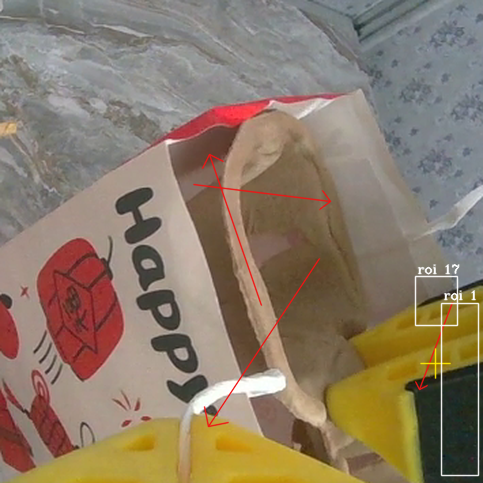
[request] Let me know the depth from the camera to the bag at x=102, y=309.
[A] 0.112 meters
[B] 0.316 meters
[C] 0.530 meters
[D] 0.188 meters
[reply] [D] 0.188 meters
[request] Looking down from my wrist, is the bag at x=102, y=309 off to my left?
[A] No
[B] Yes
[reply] [B] Yes
